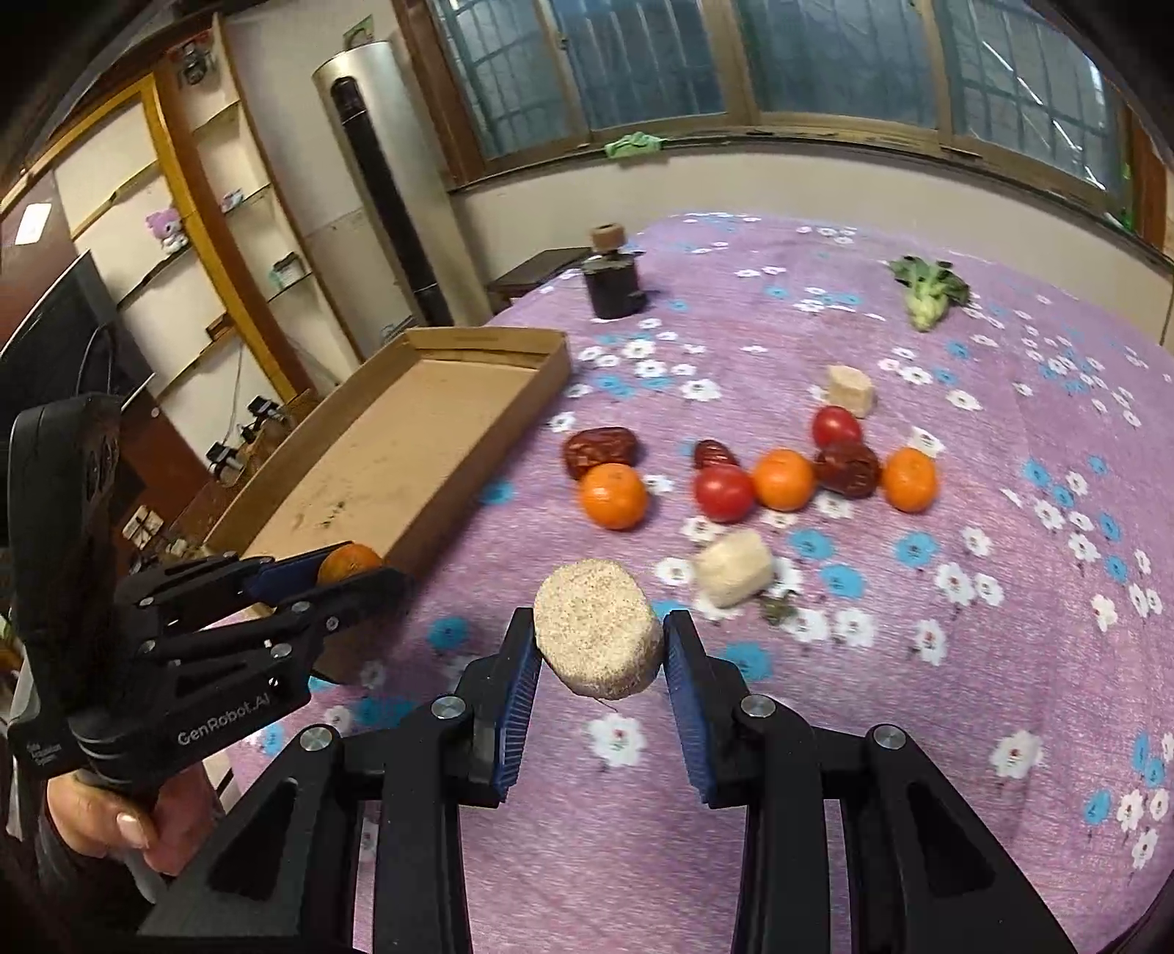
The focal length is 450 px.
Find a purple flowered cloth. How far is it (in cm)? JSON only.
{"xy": [976, 627], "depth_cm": 15.2}
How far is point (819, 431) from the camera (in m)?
0.235
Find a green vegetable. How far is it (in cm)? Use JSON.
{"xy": [935, 286], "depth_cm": 31.5}
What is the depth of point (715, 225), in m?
0.586
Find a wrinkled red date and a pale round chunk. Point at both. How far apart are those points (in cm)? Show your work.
Wrinkled red date: at (601, 445), depth ≈ 26.2 cm
Pale round chunk: at (596, 627), depth ≈ 10.3 cm
Offset across the image ≈ 6.3 cm
Depth offset = 26.2 - 10.3 = 15.9 cm
Straight-line distance = √(offset across the image² + depth offset²) = √(6.3² + 15.9²) = 17.1 cm
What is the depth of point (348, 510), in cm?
30.3
